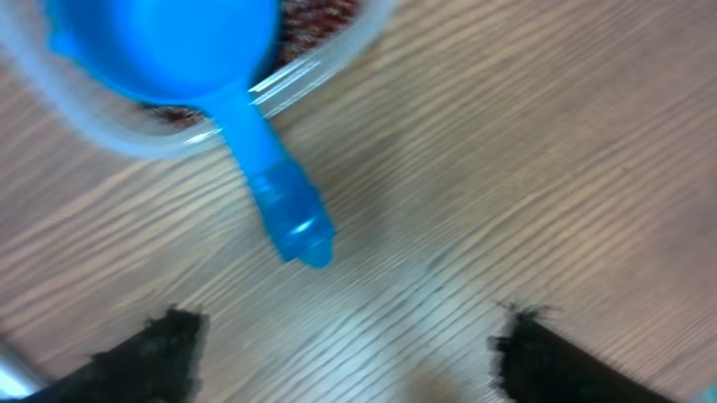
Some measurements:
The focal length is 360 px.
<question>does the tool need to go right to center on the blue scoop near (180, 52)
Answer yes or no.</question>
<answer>No</answer>
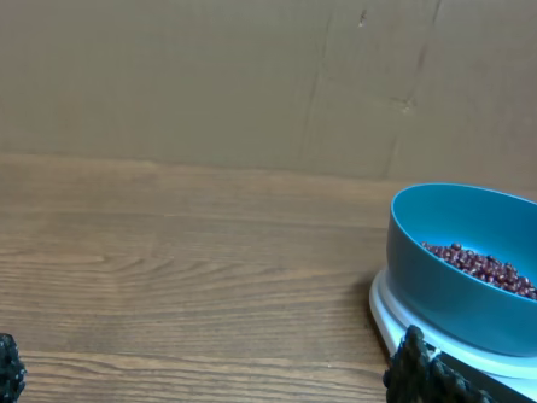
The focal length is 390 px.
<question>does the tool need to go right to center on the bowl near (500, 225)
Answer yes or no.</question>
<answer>Yes</answer>
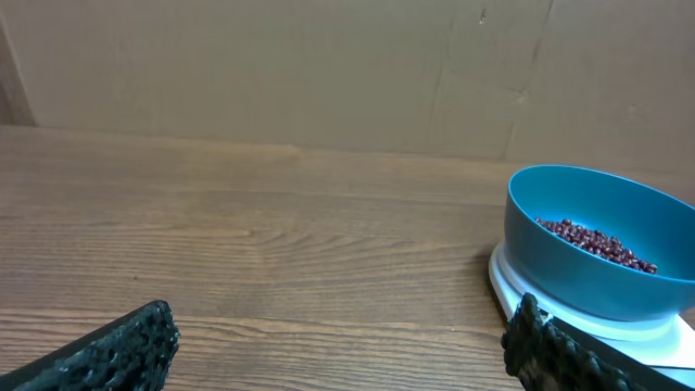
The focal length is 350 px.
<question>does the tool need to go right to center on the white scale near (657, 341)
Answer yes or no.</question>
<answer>Yes</answer>
